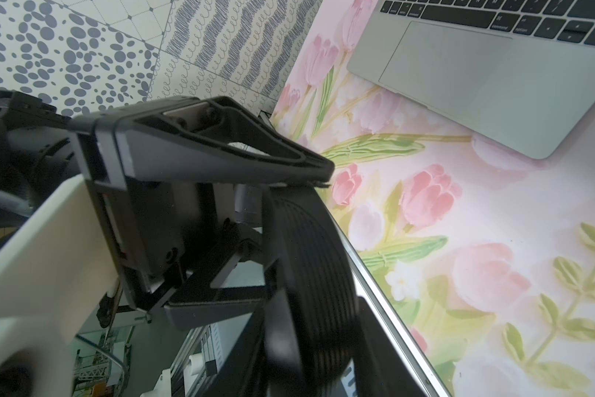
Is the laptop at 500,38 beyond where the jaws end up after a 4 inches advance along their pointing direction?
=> Yes.
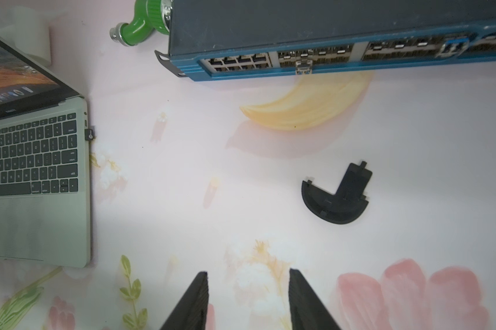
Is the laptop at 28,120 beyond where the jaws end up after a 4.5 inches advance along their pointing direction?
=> Yes.
